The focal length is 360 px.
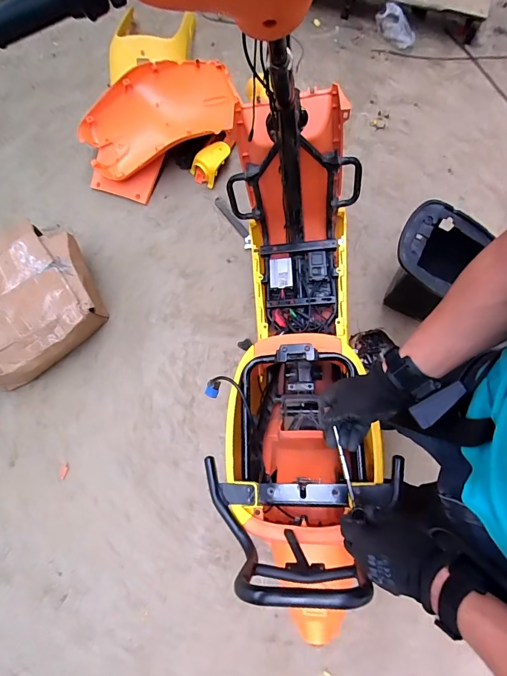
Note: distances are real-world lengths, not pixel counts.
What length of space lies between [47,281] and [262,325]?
68.7 centimetres

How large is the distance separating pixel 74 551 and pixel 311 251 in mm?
1182

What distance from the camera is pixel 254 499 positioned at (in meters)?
0.618

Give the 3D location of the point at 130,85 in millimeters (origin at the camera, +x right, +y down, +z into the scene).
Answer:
(-450, -920, 1307)

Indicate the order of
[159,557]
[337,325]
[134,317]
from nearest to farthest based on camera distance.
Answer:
[337,325] → [159,557] → [134,317]

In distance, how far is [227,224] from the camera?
4.540ft

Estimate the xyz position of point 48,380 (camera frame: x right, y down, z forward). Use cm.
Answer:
(-70.5, 14.4, 123.0)

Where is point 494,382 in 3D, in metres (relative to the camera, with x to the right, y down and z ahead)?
(0.263, 0.048, 0.391)

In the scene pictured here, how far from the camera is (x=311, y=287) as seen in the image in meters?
1.077

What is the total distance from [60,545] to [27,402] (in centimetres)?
47.0

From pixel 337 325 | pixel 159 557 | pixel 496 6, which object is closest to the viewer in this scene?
pixel 337 325

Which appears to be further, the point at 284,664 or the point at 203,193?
the point at 203,193

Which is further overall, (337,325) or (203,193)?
(203,193)

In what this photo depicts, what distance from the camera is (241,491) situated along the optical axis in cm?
62.1

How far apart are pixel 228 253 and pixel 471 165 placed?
3.380 ft

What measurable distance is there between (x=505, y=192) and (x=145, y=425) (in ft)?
5.275

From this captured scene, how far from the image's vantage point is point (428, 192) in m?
1.405

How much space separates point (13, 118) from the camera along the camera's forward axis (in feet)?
4.895

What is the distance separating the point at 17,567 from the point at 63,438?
0.402 meters

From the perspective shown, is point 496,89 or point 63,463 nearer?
point 63,463

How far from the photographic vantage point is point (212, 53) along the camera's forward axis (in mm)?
1574

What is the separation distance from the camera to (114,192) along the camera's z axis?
4.532 ft

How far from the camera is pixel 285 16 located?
43.5cm
